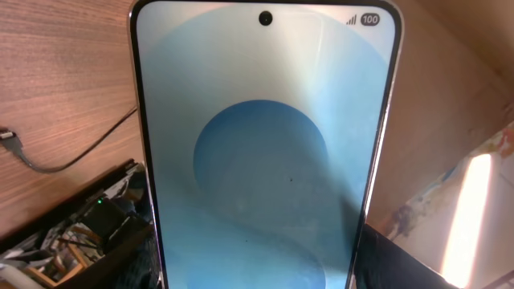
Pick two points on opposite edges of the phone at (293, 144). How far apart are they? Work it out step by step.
Real size ≈ 7.1 cm
Endpoints: (144, 144), (380, 144)
Size in pixels = 380 − 144 = 236 px
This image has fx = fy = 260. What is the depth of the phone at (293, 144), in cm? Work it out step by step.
Depth = focal length × real size / size in pixels = 260 × 7.1 / 236 = 7.8 cm
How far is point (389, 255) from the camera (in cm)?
6.9
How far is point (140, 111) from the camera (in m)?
0.08
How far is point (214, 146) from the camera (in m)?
0.08
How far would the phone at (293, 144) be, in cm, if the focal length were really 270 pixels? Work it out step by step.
Depth = focal length × real size / size in pixels = 270 × 7.1 / 236 = 8.1 cm
